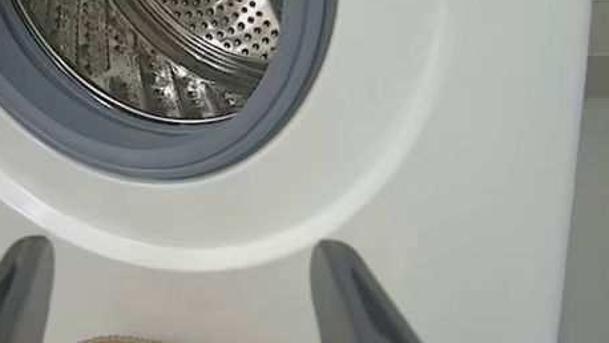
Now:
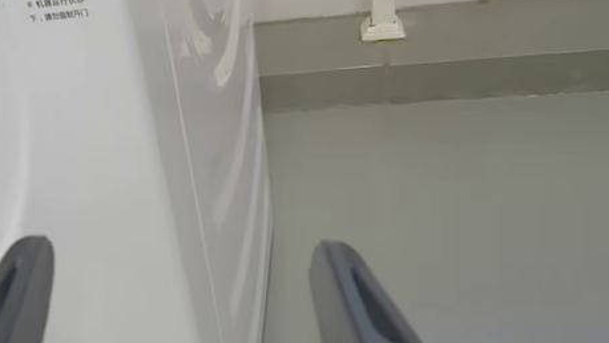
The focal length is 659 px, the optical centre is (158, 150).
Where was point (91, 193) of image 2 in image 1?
[496, 126]
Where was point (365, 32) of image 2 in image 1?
out of view
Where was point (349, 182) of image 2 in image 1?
out of view
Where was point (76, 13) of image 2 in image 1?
out of view
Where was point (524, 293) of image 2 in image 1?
out of view
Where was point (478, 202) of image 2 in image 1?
out of view
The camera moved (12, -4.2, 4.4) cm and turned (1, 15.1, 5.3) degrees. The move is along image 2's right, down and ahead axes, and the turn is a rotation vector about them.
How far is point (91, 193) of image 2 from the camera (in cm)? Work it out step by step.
Match in image 1: (496, 126)
Lens distortion: small
With the camera's turn undone = (496, 126) rotated by (-1, -15.1, -5.3) degrees = (296, 118)
Parallax in x = 296 - 91 = 205 px
Pixels from centre = 296 - 158 = 138 px
Depth = (focal length · move right - pixels from centre · move ahead) / parallax = (659 · 12 - 138 · 4.4) / 205 = (7908 - 607.2) / 205 = 7300.8 / 205 = 35.6 cm
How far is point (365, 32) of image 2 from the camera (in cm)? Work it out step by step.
Match in image 1: out of view, so can't triangulate
Depth by eye ≈ 111.4 cm
